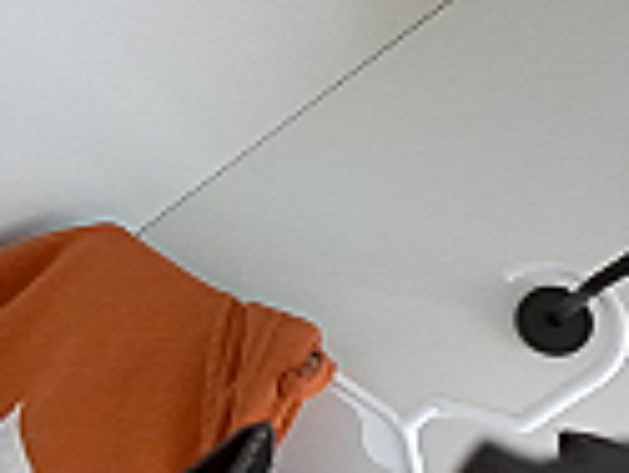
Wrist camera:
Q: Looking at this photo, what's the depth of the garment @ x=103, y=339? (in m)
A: Around 0.261 m.
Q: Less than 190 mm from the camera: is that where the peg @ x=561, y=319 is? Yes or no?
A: no
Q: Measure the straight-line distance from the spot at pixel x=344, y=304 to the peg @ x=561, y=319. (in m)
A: About 0.136 m.
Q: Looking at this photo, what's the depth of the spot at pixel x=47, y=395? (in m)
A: Approximately 0.252 m.
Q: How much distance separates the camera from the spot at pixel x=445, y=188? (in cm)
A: Maybe 31.8 cm.
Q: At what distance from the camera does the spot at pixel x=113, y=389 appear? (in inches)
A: Around 9.7 in.
